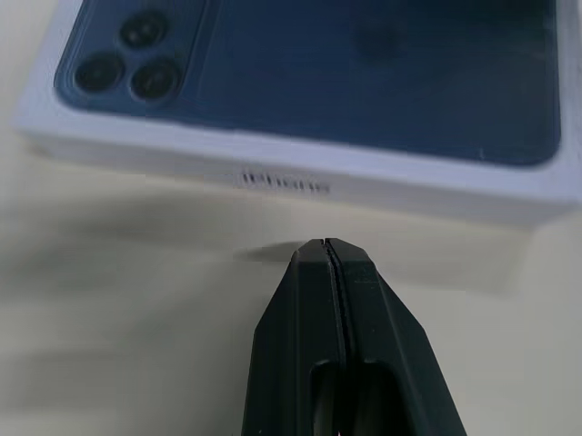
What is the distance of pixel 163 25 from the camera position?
0.378ft

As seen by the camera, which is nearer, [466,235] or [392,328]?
[392,328]

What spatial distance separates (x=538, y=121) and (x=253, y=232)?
0.092 m

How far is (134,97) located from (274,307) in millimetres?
82

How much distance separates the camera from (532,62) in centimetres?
10.6

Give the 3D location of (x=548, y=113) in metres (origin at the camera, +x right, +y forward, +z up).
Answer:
(0.075, 0.102, 0.031)

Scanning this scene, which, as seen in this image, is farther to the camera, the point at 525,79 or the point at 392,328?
the point at 525,79

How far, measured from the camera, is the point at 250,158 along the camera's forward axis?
105mm

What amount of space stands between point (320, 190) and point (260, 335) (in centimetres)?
5.9

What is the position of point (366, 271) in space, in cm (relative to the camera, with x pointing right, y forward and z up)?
(1.6, 7.4, -1.1)

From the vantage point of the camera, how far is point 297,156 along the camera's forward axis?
0.341 feet

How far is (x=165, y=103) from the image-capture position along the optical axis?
109 mm

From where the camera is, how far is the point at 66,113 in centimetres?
10.9

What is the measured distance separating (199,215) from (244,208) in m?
0.015

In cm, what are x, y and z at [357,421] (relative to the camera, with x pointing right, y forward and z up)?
(1.2, 6.3, -3.6)

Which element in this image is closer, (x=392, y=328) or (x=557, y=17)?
(x=392, y=328)

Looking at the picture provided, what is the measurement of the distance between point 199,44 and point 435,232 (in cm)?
9.9

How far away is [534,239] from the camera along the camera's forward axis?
0.122 m

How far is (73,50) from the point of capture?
0.374 feet

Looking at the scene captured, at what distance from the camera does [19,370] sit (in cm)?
10.4
